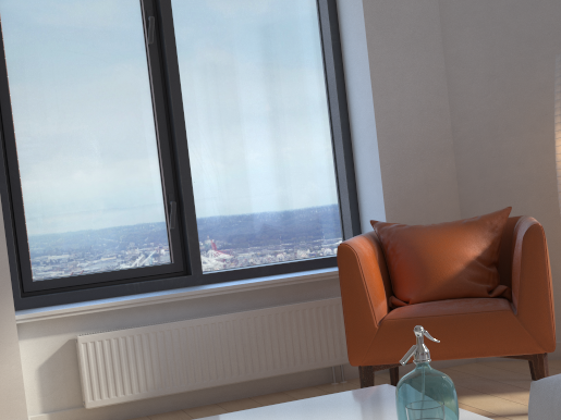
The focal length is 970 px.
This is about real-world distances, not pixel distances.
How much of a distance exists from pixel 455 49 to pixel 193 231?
1725 mm

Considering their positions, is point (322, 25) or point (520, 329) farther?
point (322, 25)

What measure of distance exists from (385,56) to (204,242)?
1401 mm

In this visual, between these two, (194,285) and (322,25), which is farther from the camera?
(322,25)

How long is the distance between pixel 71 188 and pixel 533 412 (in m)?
3.04

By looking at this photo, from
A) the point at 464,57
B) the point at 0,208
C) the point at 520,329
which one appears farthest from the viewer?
the point at 464,57

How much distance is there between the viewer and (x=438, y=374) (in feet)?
6.56

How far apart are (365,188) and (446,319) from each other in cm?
145

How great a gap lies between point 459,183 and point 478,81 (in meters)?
0.56

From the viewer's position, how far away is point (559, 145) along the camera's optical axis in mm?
4600

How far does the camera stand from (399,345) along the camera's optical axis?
408 cm

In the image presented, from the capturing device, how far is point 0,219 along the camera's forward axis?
178 inches

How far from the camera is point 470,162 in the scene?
17.2ft

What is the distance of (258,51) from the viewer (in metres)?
5.44

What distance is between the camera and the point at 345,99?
17.9ft

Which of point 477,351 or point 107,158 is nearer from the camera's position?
point 477,351

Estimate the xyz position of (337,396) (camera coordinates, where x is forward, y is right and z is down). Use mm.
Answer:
(2664, 157, 518)

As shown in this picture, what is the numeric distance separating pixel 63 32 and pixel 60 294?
137 centimetres

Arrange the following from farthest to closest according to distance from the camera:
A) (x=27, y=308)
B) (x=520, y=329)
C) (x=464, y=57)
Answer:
(x=464, y=57) → (x=27, y=308) → (x=520, y=329)

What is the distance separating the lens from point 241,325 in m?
4.92

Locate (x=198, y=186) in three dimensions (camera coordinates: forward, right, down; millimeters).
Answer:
(5304, -448, -128)

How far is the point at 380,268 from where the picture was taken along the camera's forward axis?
4518 mm

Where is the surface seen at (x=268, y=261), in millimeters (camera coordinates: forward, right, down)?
(5422, -67, 291)
